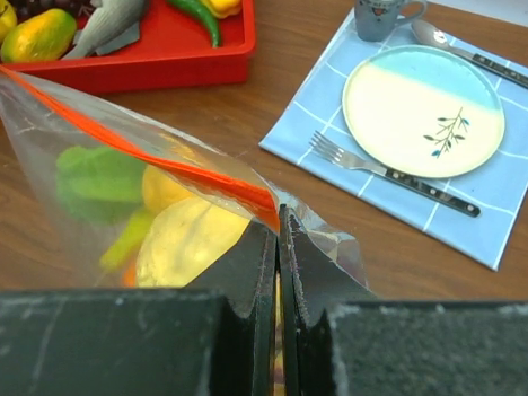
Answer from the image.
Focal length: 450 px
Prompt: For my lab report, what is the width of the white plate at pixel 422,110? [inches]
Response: The breadth of the white plate at pixel 422,110 is about 8.2 in.

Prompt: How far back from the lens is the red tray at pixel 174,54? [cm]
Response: Relative to the camera, the red tray at pixel 174,54 sits at a depth of 53.8 cm.

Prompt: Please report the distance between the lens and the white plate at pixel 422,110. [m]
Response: The depth of the white plate at pixel 422,110 is 0.579 m.

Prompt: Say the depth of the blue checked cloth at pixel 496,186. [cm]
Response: The blue checked cloth at pixel 496,186 appears at a camera distance of 52.7 cm.

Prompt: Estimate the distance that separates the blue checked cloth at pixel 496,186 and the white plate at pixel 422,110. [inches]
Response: From the blue checked cloth at pixel 496,186 to the white plate at pixel 422,110 it is 5.2 in.

